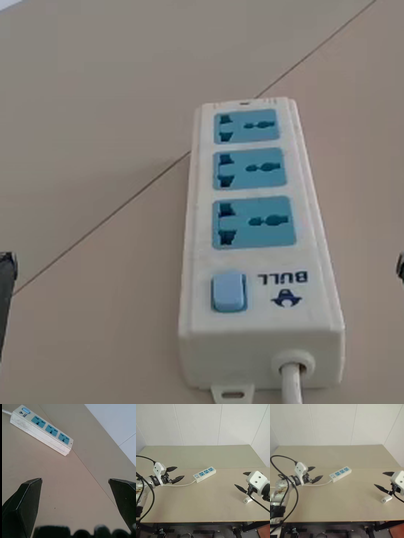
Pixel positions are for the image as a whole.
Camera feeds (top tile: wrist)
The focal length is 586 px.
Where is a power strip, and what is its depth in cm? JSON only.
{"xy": [258, 238], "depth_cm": 22.6}
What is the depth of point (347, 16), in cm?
50.0
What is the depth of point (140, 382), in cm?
23.0
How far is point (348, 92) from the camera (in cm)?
39.0
